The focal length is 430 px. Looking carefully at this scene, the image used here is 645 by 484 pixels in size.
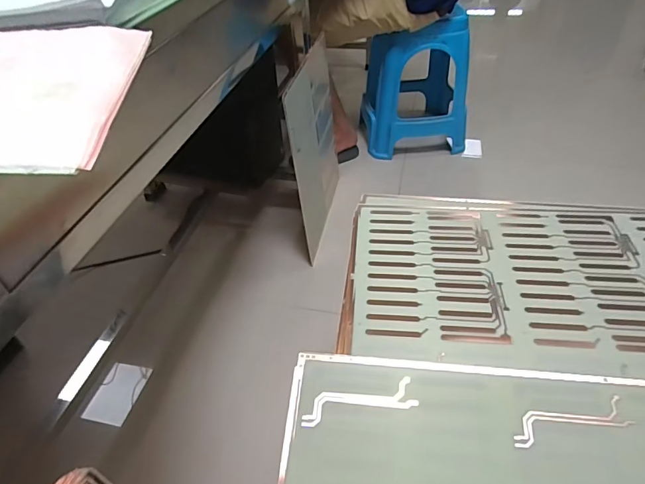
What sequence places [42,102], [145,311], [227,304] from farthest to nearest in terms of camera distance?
[227,304] → [145,311] → [42,102]

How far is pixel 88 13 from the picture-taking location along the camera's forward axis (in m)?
0.393

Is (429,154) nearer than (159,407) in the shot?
No

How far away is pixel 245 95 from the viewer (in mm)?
1126

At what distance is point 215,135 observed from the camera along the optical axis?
1.158m

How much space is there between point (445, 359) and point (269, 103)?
97.2 cm

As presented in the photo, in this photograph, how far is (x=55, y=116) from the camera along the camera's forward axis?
272 mm

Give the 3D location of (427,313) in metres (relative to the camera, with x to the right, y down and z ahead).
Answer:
(0.107, 0.072, 0.438)

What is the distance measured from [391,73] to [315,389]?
4.098ft

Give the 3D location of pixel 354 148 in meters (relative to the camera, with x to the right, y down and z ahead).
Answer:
(0.114, -0.335, 1.553)

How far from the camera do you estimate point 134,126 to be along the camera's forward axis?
0.451m

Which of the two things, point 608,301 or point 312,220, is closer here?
point 608,301

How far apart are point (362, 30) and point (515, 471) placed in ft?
3.972

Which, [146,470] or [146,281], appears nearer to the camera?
[146,470]

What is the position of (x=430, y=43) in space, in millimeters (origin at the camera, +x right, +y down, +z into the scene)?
(327, -600, 1306)

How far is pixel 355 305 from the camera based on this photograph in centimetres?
45.0

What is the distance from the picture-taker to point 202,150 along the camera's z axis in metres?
1.177

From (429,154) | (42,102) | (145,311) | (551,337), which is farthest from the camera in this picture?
(429,154)

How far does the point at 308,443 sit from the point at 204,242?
3.133ft

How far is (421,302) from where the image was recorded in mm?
448

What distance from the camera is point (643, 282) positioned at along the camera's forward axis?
45.2 centimetres

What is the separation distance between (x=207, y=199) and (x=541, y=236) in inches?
37.35

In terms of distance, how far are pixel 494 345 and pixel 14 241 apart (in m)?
0.415
